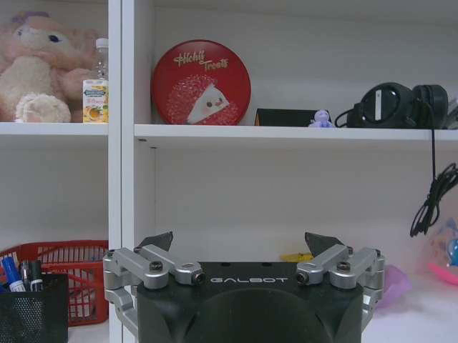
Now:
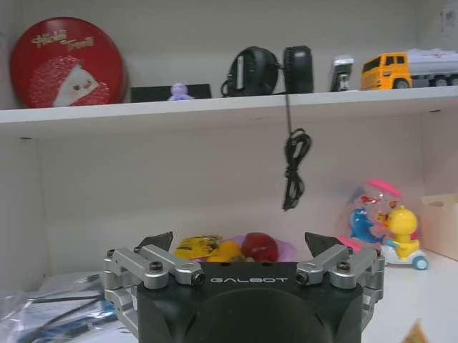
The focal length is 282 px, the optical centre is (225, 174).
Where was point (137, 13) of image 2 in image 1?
[257, 39]
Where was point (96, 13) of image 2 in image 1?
[220, 36]
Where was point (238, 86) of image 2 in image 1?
[376, 118]
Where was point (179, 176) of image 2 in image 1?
[282, 193]
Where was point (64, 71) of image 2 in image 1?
[199, 88]
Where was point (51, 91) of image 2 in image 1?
[186, 106]
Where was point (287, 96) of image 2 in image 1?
[432, 131]
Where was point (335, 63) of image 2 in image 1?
out of view
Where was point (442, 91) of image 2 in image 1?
out of view
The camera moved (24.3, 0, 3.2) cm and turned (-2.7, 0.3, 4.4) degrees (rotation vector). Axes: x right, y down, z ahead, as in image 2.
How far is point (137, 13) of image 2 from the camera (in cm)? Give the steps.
Same point in image 1: (257, 39)
Lens distortion: small
With the camera's turn undone = (257, 39) rotated by (2.7, -0.3, -4.4) degrees = (245, 20)
Parallax in x = 245 - 137 = 108 px
Pixels from centre = 245 - 225 = 20 px
Depth = (focal length * move right - pixels from centre * move ahead) / parallax = (282 * 24.3 - 20 * 3.2) / 108 = (6852.6 - 64) / 108 = 6788.6 / 108 = 62.9 cm
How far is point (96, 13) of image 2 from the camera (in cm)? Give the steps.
Same point in image 1: (220, 36)
Lens distortion: small
With the camera's turn undone = (220, 36) rotated by (2.7, -0.3, -4.4) degrees = (207, 20)
Parallax in x = 207 - 96 = 111 px
Pixels from centre = 207 - 225 = -18 px
Depth = (focal length * move right - pixels from centre * move ahead) / parallax = (282 * 24.3 - (-18) * 3.2) / 111 = (6852.6 - (-57.6)) / 111 = 6910.2 / 111 = 62.3 cm
